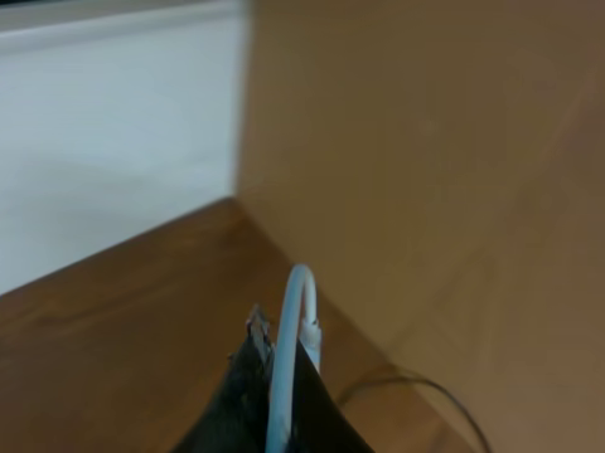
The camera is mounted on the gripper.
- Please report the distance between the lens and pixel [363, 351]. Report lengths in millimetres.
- 652 millimetres
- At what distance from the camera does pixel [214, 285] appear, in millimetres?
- 670 millimetres
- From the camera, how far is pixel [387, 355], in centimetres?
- 65.7 centimetres
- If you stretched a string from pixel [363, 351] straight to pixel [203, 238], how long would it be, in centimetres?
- 33.4 centimetres
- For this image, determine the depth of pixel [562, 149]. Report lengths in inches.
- 14.4 inches
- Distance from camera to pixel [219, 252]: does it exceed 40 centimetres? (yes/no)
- yes
